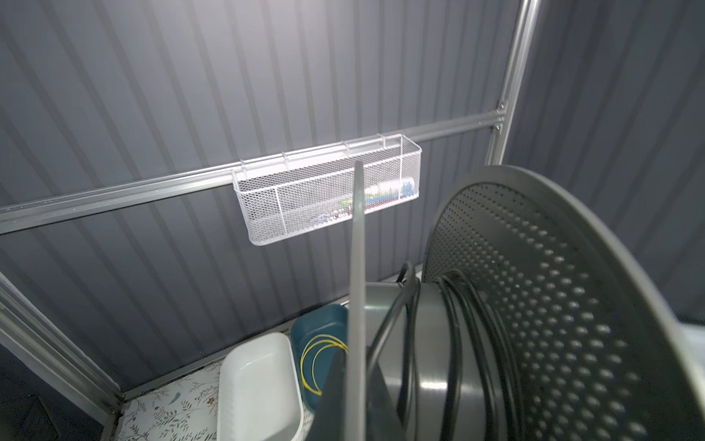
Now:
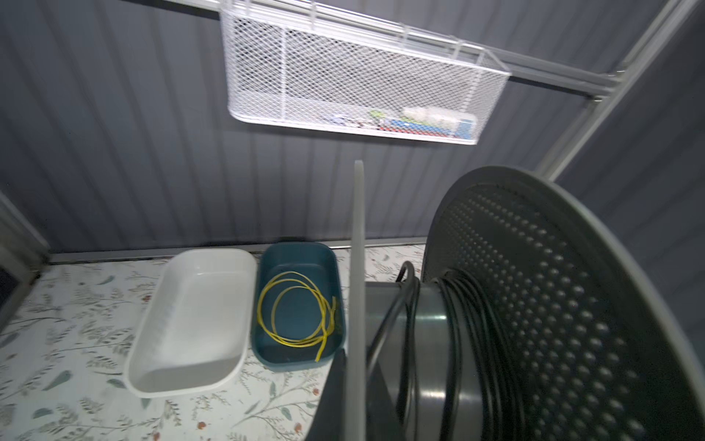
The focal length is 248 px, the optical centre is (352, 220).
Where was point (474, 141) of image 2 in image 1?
[417, 195]
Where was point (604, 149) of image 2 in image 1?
[517, 156]
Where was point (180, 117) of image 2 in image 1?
[210, 251]
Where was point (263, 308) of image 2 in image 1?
[305, 373]
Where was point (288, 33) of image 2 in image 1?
[278, 188]
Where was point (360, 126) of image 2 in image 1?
[337, 217]
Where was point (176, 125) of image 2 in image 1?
[208, 257]
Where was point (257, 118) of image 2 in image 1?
[269, 240]
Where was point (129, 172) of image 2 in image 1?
[178, 304]
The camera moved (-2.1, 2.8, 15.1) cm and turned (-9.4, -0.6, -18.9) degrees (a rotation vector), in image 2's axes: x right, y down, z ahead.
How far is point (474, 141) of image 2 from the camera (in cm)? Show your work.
Same point in image 1: (417, 195)
Lens distortion: small
Without the rotation = (417, 195) rotated by (9.4, 0.6, 18.9) degrees = (433, 177)
Disparity in x = 433 - 474 = -41 px
Pixels from centre = 433 - 352 = 81 px
Depth = (focal length · move right - pixels from centre · move ahead) / disparity = (248 · (-2.1) - 81 · 15.1) / (-41) = (-520.8 - 1223.1) / (-41) = -1743.9 / (-41) = 42.5 cm
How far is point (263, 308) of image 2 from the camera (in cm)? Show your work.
Same point in image 1: (305, 373)
Lens distortion: small, but non-square pixels can throw off triangulation
Depth ≈ 50.7 cm
